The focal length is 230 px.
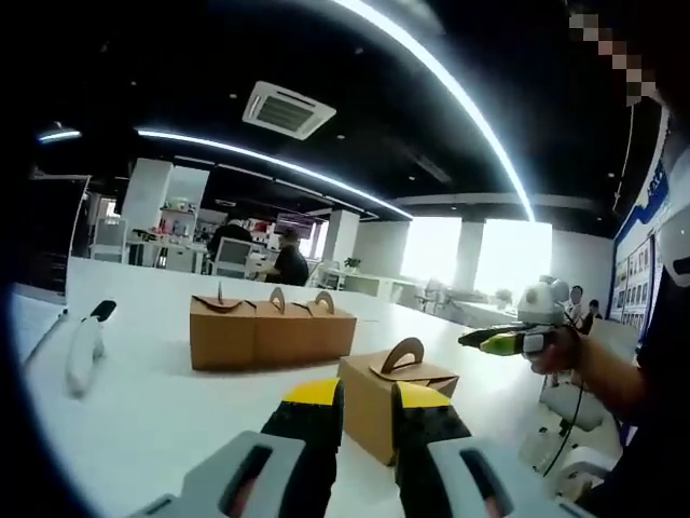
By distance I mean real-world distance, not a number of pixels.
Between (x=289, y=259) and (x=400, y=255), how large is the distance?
3365 mm

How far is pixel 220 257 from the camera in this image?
2246mm

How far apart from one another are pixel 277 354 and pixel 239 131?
3.513 meters

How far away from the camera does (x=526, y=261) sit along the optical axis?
3.425 metres

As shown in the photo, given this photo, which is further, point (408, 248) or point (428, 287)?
point (408, 248)

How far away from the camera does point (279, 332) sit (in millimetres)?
319

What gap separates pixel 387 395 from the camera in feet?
0.566

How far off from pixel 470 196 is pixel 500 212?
2.414ft

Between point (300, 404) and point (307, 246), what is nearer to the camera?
point (300, 404)

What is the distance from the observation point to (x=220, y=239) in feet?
7.278

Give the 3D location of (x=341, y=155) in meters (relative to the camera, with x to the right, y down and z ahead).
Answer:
(-0.339, -1.969, 3.288)

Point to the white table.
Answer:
(162, 399)

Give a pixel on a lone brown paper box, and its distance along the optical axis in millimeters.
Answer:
[380,397], 178 millimeters

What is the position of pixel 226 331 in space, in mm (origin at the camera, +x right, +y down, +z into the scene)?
(-181, 72, 260)

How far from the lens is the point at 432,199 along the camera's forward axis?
433.1 centimetres

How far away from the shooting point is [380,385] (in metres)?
0.181

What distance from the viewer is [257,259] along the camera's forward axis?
9.492ft

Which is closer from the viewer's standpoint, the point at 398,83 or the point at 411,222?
the point at 398,83

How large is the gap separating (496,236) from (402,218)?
234.3cm
